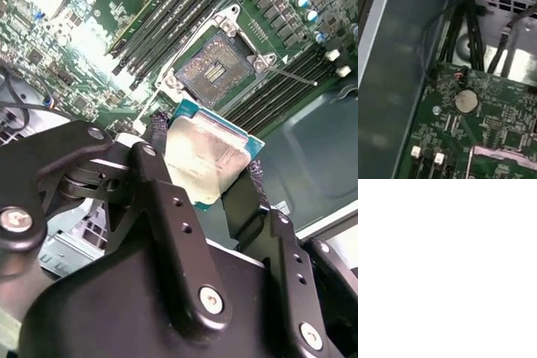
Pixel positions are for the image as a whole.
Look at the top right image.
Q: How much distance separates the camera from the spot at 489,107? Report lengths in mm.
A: 326 mm.
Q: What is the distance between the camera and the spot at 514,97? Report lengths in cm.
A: 32.5 cm.
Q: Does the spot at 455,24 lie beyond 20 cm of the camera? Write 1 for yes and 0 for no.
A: 1
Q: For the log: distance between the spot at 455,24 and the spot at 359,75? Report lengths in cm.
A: 18.9 cm.
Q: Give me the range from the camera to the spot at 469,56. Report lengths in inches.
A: 13.9 in.
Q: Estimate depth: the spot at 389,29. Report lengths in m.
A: 0.216 m.
